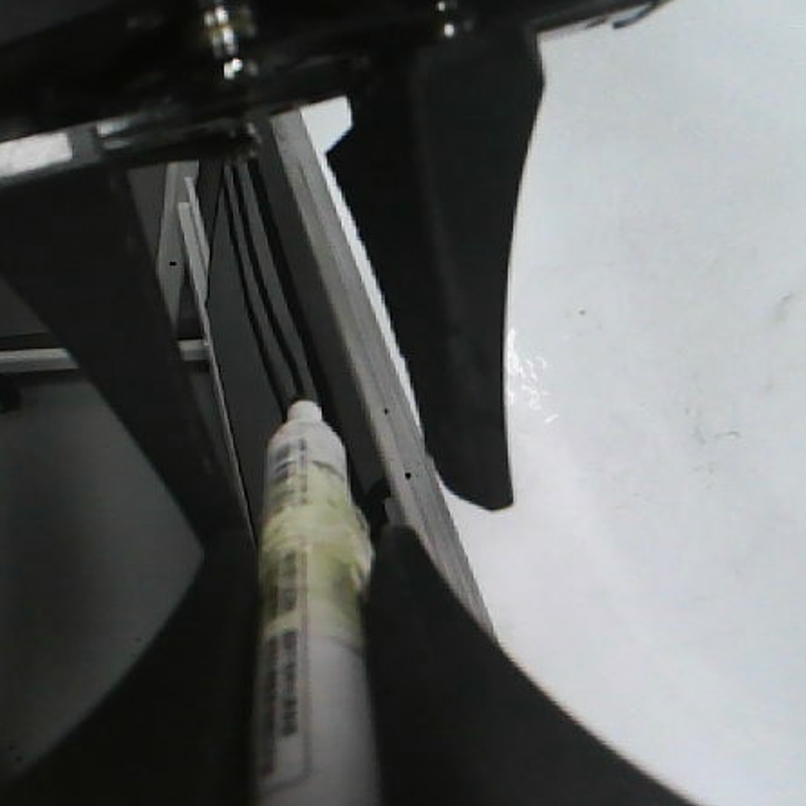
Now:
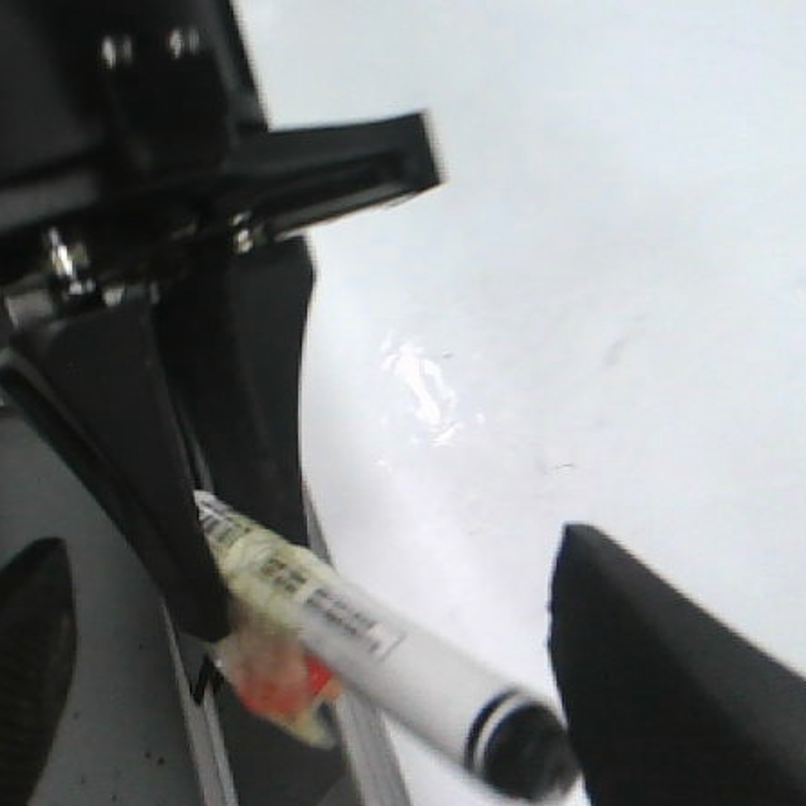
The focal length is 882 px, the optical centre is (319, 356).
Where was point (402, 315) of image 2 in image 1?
[529, 268]
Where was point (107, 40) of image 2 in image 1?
moved
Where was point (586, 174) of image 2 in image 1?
[745, 106]
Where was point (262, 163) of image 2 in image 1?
moved
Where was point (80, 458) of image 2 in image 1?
moved
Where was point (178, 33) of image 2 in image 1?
moved
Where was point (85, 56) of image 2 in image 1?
moved
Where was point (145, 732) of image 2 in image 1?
hidden
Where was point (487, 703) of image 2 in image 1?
moved
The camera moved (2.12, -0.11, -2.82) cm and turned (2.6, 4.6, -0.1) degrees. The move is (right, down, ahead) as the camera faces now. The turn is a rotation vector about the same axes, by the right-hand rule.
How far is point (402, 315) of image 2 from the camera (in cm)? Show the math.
Same point in image 1: (529, 268)
Lens distortion: small
With the camera's turn undone = (529, 268) rotated by (-2.6, -4.6, 0.1) degrees = (455, 310)
Disparity in x = 455 - 402 = 53 px
Pixels from centre = 455 - 319 = 136 px
Depth = (focal length * move right - pixels from centre * move ahead) / disparity = (882 * 2.12 - 136 * (-2.82)) / 53 = (1869.84 - (-383.52)) / 53 = 2253.36 / 53 = 42.5 cm
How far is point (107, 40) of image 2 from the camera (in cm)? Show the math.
Same point in image 1: it moved, so can't triangulate
Depth by eye ≈ 13.7 cm
